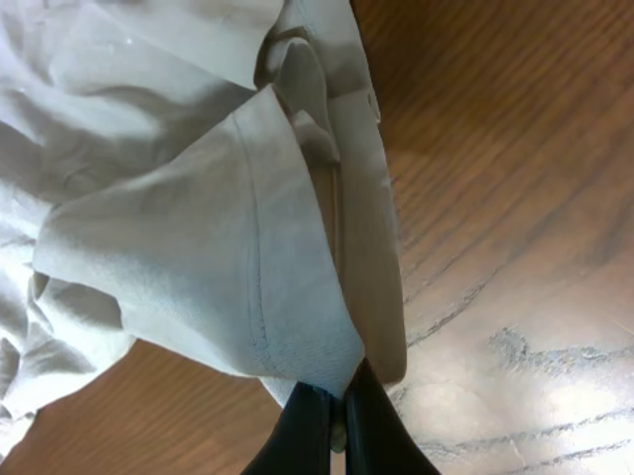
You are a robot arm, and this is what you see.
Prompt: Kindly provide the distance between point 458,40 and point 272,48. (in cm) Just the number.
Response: 7.5

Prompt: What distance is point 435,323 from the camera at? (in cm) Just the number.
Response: 18.9

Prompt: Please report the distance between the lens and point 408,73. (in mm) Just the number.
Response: 172

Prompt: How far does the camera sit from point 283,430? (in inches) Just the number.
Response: 2.6

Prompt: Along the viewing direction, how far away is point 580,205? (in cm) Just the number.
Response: 15.9

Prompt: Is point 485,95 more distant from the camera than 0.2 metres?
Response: Nope.

